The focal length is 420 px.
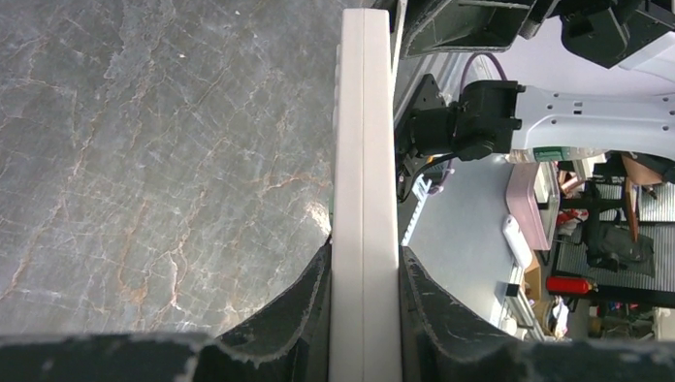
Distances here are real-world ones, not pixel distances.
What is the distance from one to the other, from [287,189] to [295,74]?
0.116 m

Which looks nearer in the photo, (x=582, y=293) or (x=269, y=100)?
(x=269, y=100)

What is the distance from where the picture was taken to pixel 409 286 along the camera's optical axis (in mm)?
100

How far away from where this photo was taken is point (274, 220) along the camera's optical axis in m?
0.399

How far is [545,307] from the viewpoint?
8.836ft

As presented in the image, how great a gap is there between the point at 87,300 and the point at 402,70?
1.484 feet

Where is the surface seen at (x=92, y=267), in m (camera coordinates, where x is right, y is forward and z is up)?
(-0.159, 0.285, -0.050)

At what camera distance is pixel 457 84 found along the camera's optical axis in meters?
0.703

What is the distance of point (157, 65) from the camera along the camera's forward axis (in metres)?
0.320

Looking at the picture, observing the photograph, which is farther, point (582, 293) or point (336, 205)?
point (582, 293)

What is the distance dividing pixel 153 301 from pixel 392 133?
25.2cm

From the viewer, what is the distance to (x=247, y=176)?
378mm

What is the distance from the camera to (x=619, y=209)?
354.9 cm

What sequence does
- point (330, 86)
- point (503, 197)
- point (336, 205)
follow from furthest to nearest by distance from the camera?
point (503, 197) → point (330, 86) → point (336, 205)

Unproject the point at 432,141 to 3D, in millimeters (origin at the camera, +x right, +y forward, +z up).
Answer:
(125, 547, 66)

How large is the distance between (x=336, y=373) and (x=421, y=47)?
0.538ft

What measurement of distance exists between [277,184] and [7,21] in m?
0.218

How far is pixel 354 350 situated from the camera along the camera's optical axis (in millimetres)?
104

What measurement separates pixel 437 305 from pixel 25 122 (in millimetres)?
276

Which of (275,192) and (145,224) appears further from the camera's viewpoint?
(275,192)

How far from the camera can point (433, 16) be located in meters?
0.181

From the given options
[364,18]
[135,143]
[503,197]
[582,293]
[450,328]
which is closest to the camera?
[450,328]

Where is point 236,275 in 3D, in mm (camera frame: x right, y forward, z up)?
(-86, 366, -73)
